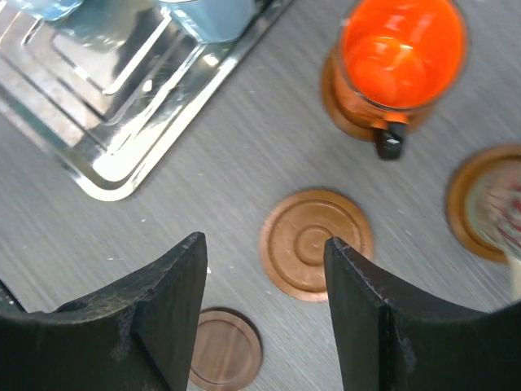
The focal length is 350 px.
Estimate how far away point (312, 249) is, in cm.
34.4
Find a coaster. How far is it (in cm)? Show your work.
Pixel: (315, 215)
Endpoints: (272, 280), (353, 203)
Size in pixels = sqrt((353 - 272)**2 + (280 - 203)**2) = 112 px
Actual size ~ 10.8 cm
Distance from the camera = focal length * actual size / size in pixels = 350 * 10.8 / 112 = 33.8 cm
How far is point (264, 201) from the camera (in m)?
0.352
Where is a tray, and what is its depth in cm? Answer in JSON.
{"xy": [102, 79], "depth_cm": 36.0}
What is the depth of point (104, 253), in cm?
37.4
